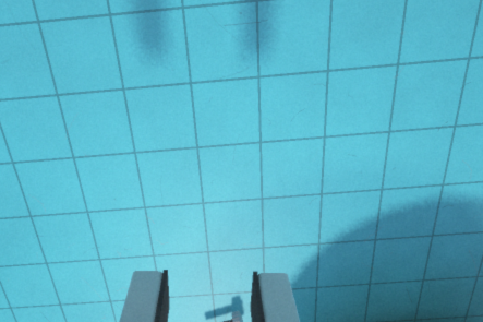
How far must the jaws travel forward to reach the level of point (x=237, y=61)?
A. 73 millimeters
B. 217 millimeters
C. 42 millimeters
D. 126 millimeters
A. 73 millimeters
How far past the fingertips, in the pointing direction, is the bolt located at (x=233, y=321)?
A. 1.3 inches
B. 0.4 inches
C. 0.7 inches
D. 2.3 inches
D. 2.3 inches
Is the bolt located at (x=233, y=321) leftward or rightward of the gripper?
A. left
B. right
B. right
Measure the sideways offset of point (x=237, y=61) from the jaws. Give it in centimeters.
Right 1.1 centimeters
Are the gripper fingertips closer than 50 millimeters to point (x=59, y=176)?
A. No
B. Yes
A. No
